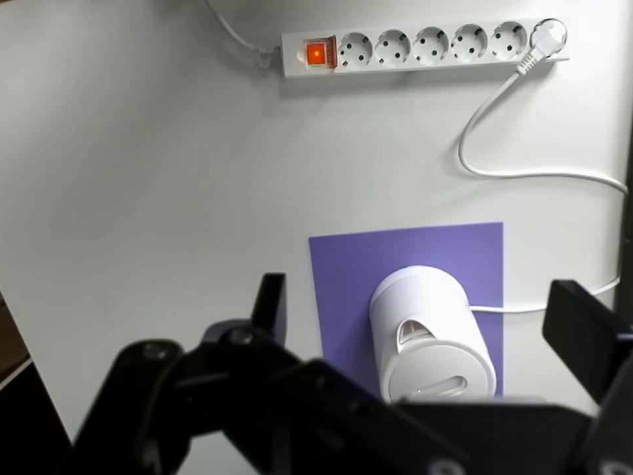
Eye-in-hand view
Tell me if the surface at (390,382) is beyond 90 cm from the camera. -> No
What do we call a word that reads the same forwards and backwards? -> A word that reads the same both ways is called a palindrome.
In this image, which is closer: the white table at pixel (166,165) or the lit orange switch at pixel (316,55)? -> The lit orange switch
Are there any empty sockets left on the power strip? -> Yes, several are free
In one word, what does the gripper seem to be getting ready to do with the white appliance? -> Grasping
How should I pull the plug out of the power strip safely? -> Grip the plug, not the cord
